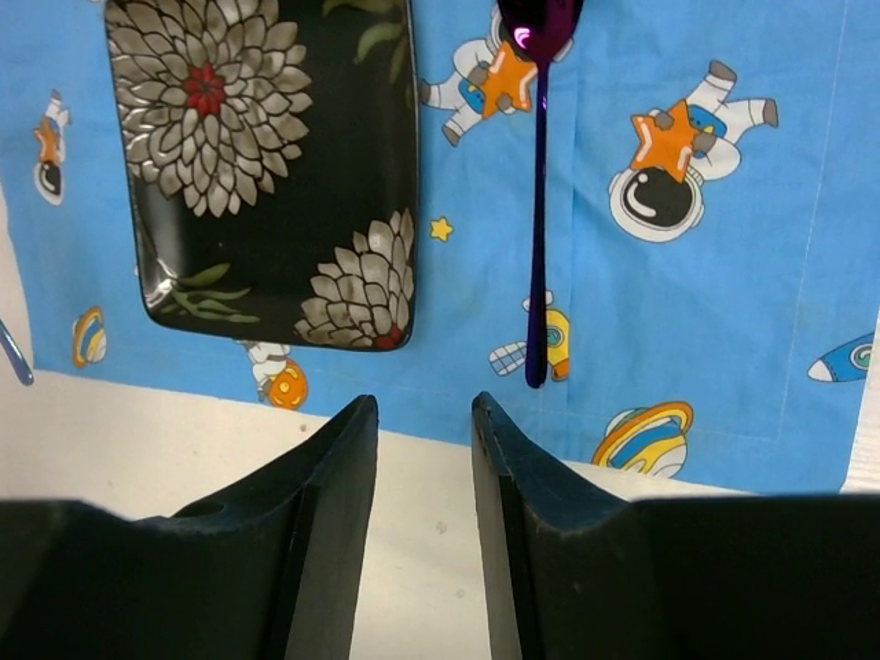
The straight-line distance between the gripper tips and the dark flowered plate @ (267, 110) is 22.4 cm.
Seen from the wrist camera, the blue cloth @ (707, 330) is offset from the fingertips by 12.5 cm to the right.
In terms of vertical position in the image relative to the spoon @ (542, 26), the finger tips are further down.
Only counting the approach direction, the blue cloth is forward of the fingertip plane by 7.6 cm.
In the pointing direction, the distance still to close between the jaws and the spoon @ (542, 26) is 17.0 cm.
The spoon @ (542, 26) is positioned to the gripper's right.
